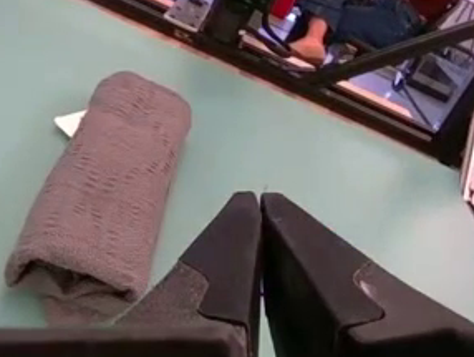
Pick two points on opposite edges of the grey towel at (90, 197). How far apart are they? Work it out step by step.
Real span: about 7.3 cm
Edges: (47, 179), (158, 226)
Span in the image = sqrt((158 - 47)^2 + (226 - 179)^2) = 121 px
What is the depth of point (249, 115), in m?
0.61
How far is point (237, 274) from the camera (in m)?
0.07
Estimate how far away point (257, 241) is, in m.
0.08
